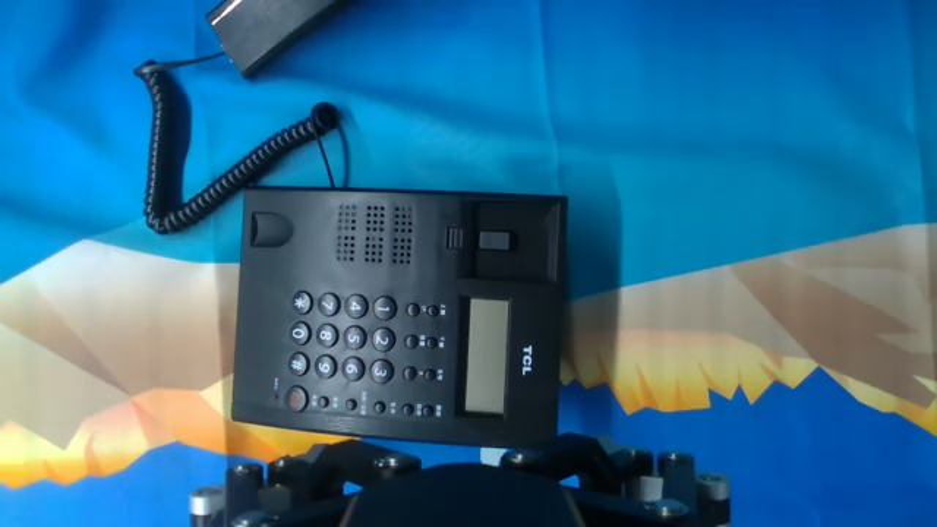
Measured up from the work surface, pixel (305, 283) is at 2.2 cm.
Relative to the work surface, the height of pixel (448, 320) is 4.5 cm.
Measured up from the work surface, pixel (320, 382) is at 2.8 cm.
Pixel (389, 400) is 3.8 cm above the work surface.
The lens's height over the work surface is 42.2 cm.
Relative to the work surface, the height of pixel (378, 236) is 3.5 cm.
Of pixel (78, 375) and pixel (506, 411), pixel (78, 375) is lower.
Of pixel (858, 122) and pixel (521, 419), pixel (858, 122) is lower.
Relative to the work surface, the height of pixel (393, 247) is 3.7 cm.
